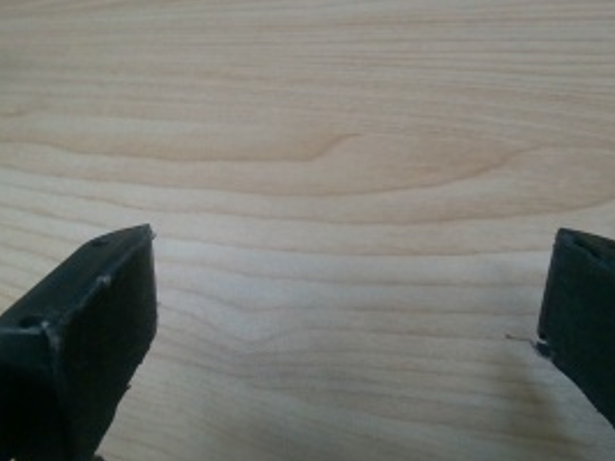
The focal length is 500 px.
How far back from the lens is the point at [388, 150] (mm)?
around 156 millimetres

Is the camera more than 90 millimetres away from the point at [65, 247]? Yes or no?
yes

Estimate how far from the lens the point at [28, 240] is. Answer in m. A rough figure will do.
around 0.16 metres

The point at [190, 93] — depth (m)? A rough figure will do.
around 0.19 metres

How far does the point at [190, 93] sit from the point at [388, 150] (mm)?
around 82 millimetres

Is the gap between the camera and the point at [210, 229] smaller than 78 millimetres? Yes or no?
no

